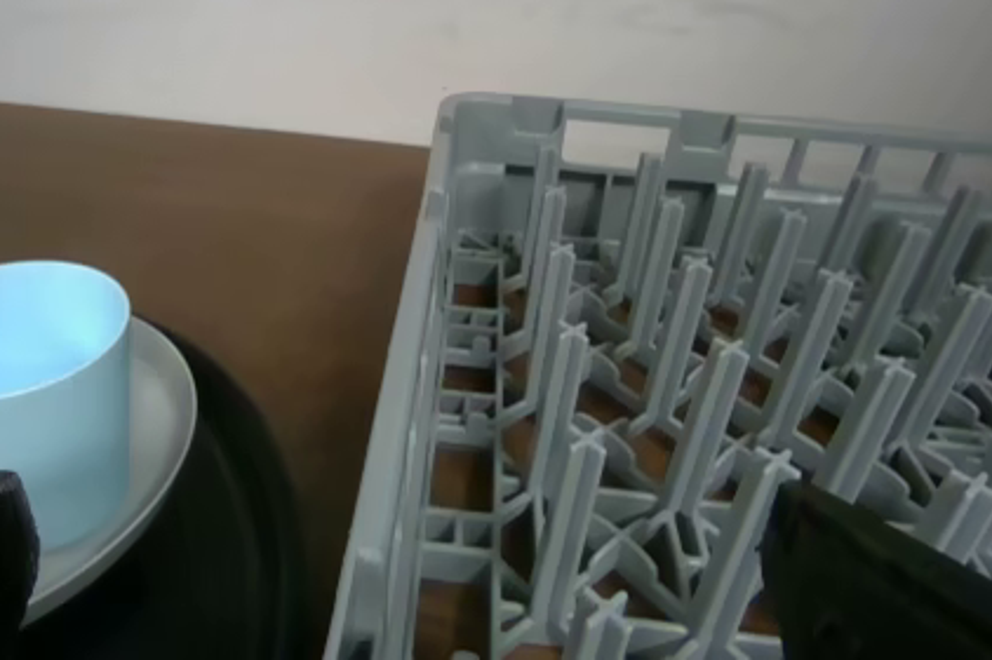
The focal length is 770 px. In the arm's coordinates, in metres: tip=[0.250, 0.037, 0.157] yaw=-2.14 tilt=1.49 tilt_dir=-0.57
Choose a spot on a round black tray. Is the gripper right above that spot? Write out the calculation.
Round black tray: pixel (200, 597)
Going straight down, the gripper lands: below the image
Error right in the image ≈ -0.062 m
Error up in the image ≈ 0.103 m
Image right, in the arm's axes = (cos(yaw), sin(yaw)) = (cos(-2.14), sin(-2.14)) = (-0.539, -0.842)
Image up, in the arm's axes = (-sin(yaw), cos(yaw)) = (0.842, -0.539)
Move = error right · image right + error up · image up = -0.062 · (-0.539, -0.842) + 0.103 · (0.842, -0.539) = (0.120, -0.003) m
Target = tip + move = (0.250, 0.037) + (0.120, -0.003) = (0.370, 0.034) m
Distance to move = √(0.120² + (-0.003)²) = 0.120 m
Lined up (within 0.02 m)? 0.120 ≥ 0.02, so no
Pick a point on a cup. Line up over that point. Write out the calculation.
Cup: pixel (8, 346)
Going straight down, the gripper lands: below the image
Error right in the image ≈ -0.143 m
Error up in the image ≈ 0.162 m
Image right, in the arm's axes = (cos(yaw), sin(yaw)) = (cos(-2.14), sin(-2.14)) = (-0.539, -0.842)
Image up, in the arm's axes = (-sin(yaw), cos(yaw)) = (0.842, -0.539)
Move = error right · image right + error up · image up = -0.143 · (-0.539, -0.842) + 0.162 · (0.842, -0.539) = (0.213, 0.033) m
Target = tip + move = (0.250, 0.037) + (0.213, 0.033) = (0.463, 0.070) m
Distance to move = √(0.213² + 0.033²) = 0.216 m
Lined up already (within 0.02 m)? 0.216 ≥ 0.02, so no
